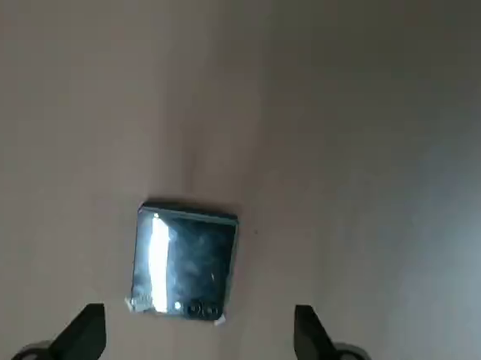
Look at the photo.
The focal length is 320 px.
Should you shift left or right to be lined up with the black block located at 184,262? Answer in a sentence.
It's left for the black block located at 184,262.
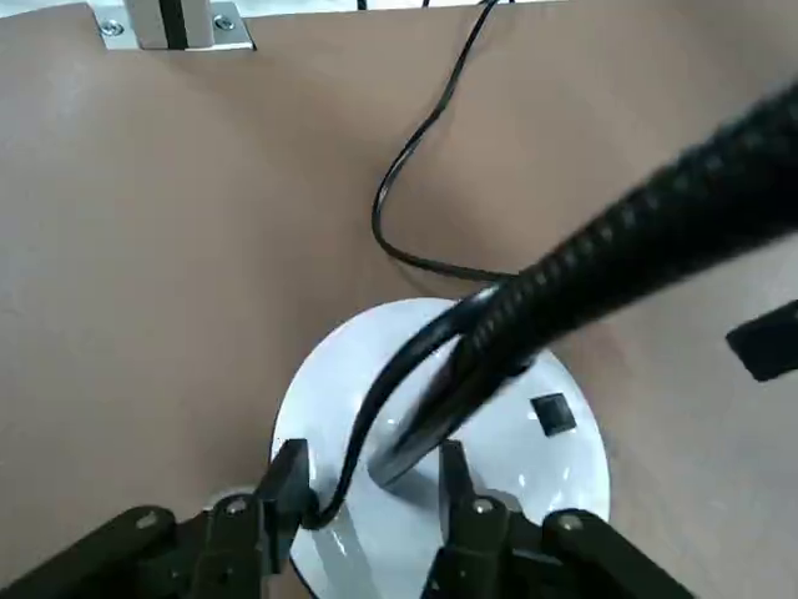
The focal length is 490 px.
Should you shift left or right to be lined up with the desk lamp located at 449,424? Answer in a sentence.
It's right for the desk lamp located at 449,424.
